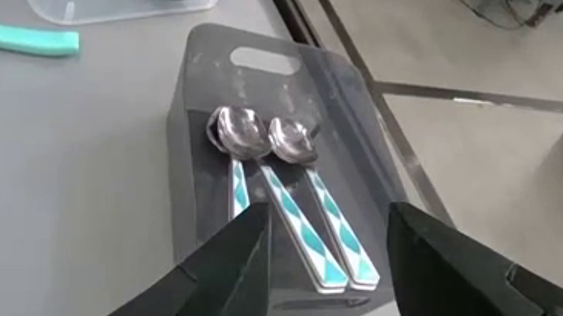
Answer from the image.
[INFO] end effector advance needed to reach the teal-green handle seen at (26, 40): 26.2 centimeters
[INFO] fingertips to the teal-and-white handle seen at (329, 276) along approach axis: 11.3 centimeters
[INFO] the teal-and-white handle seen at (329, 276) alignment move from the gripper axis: right by 0.7 centimeters and down by 9.4 centimeters
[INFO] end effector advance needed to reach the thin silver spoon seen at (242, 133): 25.7 centimeters
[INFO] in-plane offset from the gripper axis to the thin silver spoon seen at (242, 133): left by 4.9 centimeters and down by 7.0 centimeters
